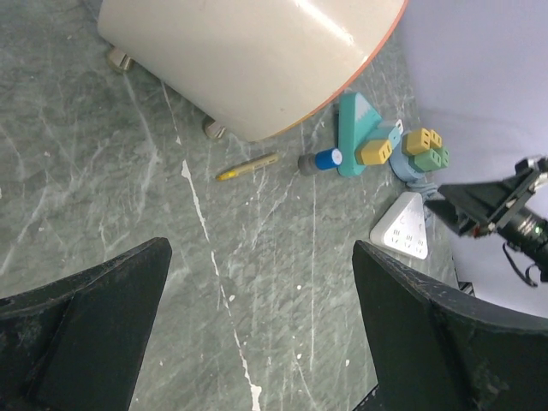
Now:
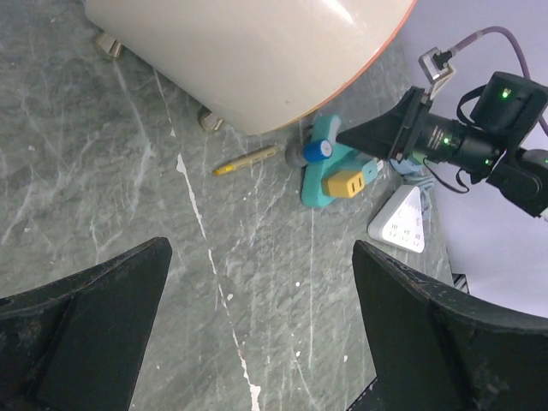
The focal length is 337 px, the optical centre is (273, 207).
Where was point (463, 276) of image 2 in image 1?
[470, 285]
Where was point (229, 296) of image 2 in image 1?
[231, 297]
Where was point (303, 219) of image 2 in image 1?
[305, 224]
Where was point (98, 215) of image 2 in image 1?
[106, 216]
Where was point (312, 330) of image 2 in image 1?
[313, 333]
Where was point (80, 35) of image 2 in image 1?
[93, 50]
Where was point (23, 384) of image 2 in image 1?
on the gripper
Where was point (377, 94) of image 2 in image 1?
[379, 103]
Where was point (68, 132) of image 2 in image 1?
[81, 139]
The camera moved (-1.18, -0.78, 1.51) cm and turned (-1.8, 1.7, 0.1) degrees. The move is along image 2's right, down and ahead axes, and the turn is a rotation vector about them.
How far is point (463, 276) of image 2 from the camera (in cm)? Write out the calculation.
Match in image 1: (470, 285)
Lens distortion: small
Without the rotation = (470, 285) rotated by (1.8, -1.7, -0.1) degrees = (456, 272)
Disparity in x = 456 - 463 = -7 px, too small to triangulate
Depth by eye ≈ 84.0 cm
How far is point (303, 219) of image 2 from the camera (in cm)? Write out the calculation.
Match in image 1: (305, 224)
Lens distortion: small
Without the rotation = (305, 224) rotated by (1.8, -1.7, -0.1) degrees = (295, 213)
Disparity in x = 295 - 303 = -8 px, too small to triangulate
Depth by eye ≈ 49.0 cm
